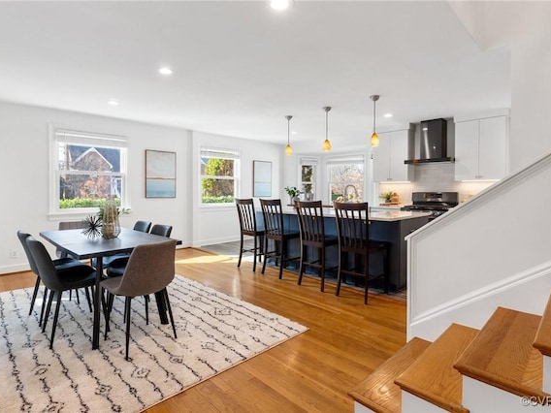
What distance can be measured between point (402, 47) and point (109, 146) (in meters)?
4.73

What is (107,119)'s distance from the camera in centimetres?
536

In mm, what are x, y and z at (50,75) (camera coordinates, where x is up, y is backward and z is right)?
(1378, -3358, -2358)

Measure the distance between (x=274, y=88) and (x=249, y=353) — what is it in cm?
292

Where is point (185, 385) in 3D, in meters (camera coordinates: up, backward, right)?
(-1.10, -1.98, -0.55)

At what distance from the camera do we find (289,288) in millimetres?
3938

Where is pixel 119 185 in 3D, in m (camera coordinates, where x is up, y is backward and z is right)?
(0.36, -5.61, -2.72)

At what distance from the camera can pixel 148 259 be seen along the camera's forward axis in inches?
92.3

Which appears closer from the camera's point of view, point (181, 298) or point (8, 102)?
point (181, 298)

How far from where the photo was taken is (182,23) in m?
2.35

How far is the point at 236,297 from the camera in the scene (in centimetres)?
361

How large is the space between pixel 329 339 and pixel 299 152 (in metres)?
6.20

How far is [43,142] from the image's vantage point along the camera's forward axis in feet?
15.5

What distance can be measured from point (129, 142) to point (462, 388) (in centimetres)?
579

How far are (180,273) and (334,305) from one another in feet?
7.57

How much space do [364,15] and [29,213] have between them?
5.04 m

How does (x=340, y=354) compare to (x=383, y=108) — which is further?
(x=383, y=108)

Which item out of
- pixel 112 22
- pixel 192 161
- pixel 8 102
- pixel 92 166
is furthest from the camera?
pixel 192 161

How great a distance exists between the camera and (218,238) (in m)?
7.15

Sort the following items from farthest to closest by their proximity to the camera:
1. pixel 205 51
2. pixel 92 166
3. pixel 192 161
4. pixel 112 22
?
1. pixel 192 161
2. pixel 92 166
3. pixel 205 51
4. pixel 112 22

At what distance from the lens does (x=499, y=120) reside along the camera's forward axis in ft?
16.5

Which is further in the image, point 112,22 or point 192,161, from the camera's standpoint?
point 192,161

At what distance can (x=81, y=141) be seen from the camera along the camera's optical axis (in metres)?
5.10
